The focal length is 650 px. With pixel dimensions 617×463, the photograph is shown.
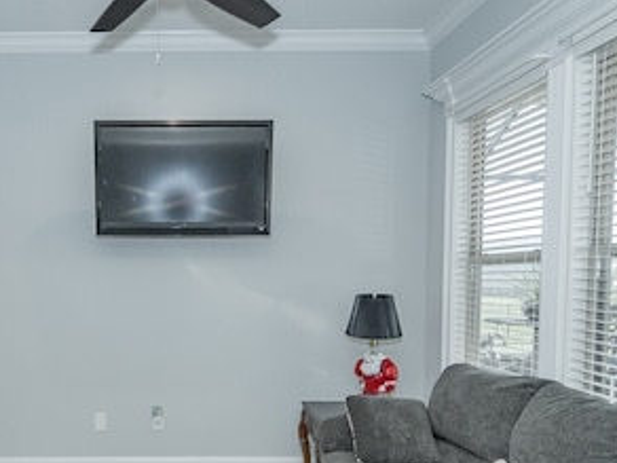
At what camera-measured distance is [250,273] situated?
4466 mm

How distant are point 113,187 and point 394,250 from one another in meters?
1.98

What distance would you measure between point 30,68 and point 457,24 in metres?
2.73

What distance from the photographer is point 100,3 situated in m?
3.79

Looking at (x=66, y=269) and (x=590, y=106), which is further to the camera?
(x=66, y=269)

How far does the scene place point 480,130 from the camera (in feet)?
14.1

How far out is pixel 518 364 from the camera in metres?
3.71

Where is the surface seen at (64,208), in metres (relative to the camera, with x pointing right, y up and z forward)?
(-1.66, 0.17, 4.23)

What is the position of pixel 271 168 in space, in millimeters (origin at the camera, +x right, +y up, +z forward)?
(-267, 408, 4392)

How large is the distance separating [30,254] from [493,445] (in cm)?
304

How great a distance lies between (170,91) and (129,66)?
1.04ft

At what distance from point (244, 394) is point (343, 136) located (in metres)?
1.90

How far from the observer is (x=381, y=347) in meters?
4.66

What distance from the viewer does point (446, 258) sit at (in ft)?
14.5

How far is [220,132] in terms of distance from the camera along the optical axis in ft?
14.0

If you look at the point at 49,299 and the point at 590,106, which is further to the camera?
the point at 49,299

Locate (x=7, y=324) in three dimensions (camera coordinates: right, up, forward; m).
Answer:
(-2.06, -0.62, 4.09)

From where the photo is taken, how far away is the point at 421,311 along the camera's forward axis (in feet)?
15.5

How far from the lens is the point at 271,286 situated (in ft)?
14.7

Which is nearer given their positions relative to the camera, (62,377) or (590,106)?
(590,106)

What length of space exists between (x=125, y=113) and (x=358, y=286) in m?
1.99
